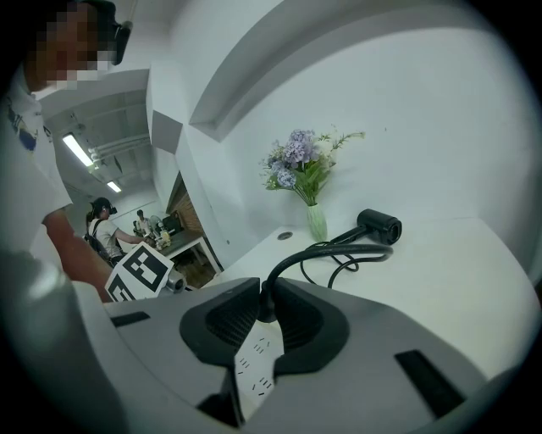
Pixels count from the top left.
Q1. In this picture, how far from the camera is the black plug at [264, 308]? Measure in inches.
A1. 4.0 inches.

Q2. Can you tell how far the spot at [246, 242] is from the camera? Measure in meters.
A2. 0.825 meters.

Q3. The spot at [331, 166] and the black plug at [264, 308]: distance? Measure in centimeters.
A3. 40.1 centimeters.

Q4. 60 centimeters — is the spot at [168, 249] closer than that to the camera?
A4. No.

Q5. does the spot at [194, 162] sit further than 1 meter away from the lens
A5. No.

